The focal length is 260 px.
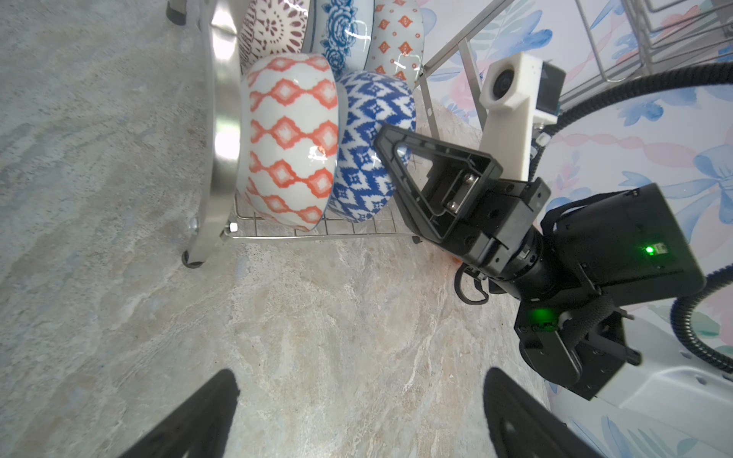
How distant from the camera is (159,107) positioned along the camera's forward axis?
22.2 centimetres

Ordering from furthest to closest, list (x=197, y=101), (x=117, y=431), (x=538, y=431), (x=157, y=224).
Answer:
(x=197, y=101) → (x=157, y=224) → (x=117, y=431) → (x=538, y=431)

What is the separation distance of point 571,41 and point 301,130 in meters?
0.66

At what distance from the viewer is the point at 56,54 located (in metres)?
0.19

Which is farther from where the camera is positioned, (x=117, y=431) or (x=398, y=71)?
(x=398, y=71)

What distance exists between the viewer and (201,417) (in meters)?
0.07

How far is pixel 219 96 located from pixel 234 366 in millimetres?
195

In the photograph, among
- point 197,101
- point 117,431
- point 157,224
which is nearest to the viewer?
point 117,431

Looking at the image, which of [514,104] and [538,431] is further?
[514,104]

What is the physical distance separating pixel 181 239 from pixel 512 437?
24.0 cm

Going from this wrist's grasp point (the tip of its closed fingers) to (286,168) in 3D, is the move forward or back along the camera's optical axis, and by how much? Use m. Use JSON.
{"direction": "forward", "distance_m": 0.046}

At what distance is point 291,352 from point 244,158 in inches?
6.97

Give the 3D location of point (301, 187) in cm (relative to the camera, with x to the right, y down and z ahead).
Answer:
(-3.5, -2.5, 14.8)

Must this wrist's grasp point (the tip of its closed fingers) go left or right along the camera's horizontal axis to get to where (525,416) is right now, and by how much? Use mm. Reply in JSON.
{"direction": "right", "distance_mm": 46}

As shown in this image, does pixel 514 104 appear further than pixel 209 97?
Yes

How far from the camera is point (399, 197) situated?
194mm

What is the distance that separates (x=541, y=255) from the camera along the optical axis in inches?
8.08

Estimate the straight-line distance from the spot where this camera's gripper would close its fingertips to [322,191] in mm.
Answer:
96

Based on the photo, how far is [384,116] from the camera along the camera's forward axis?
17.1 cm

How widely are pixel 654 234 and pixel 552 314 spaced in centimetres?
8.7

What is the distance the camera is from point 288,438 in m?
0.23

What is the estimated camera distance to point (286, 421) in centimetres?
22.9

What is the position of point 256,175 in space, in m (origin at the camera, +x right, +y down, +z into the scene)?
(-0.060, -0.031, 0.147)

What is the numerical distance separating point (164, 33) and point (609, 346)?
457 mm

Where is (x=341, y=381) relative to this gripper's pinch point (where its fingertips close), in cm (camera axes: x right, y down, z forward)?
(-2.0, 9.7, 17.7)

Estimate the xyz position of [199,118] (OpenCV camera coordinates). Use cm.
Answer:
(-15.3, -10.1, 24.2)

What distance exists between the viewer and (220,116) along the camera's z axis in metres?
0.11
